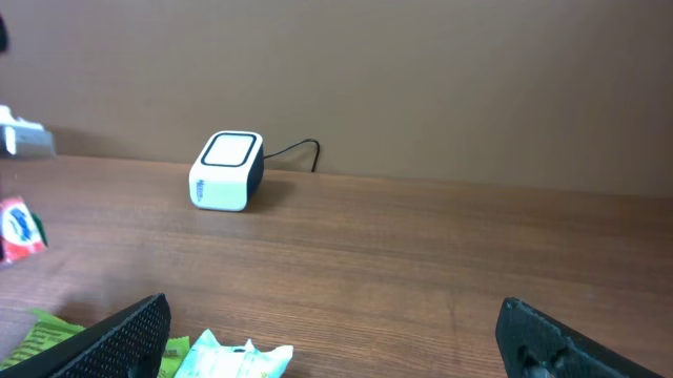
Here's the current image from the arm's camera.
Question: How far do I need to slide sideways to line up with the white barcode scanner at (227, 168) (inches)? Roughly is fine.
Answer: Left 6 inches

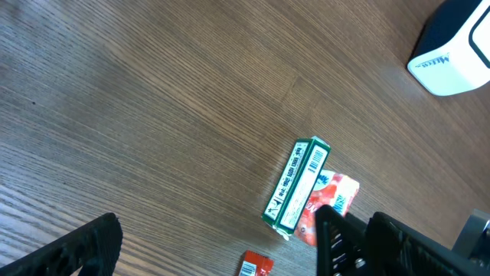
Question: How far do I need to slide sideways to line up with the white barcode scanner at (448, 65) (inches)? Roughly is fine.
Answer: Right 10 inches

